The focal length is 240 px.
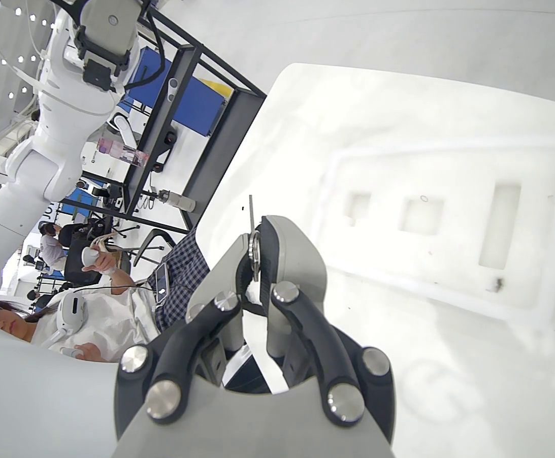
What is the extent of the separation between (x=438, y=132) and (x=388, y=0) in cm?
147.3

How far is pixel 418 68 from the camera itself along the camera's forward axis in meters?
1.085

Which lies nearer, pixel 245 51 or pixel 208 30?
pixel 245 51

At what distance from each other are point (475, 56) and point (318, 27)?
1.107 meters

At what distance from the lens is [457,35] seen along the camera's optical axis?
98.7 centimetres

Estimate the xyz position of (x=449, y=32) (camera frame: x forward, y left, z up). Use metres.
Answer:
(1.015, -0.736, 0.842)

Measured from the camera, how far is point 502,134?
0.956 feet

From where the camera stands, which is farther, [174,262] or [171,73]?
[171,73]

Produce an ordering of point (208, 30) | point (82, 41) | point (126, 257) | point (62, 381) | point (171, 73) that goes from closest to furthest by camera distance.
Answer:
point (82, 41) < point (62, 381) < point (171, 73) < point (126, 257) < point (208, 30)

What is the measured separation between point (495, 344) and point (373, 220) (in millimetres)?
201

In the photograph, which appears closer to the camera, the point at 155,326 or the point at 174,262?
the point at 155,326

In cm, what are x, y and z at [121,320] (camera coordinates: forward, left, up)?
(82.5, 57.5, -33.6)

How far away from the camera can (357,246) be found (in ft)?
1.214

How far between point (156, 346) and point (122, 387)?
14 mm

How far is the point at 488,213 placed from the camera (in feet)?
0.897

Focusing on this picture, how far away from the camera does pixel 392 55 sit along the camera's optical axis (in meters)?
1.188

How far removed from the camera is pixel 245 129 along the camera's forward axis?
1.148m

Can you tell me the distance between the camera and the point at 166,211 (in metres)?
2.767

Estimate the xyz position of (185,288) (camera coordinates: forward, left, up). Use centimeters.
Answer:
(82.0, 32.9, -20.9)

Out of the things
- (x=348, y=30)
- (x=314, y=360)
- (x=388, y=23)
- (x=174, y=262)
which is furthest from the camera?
(x=348, y=30)

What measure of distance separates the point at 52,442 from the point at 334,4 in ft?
7.521

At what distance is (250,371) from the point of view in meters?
0.859

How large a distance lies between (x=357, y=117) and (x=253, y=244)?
0.435 meters
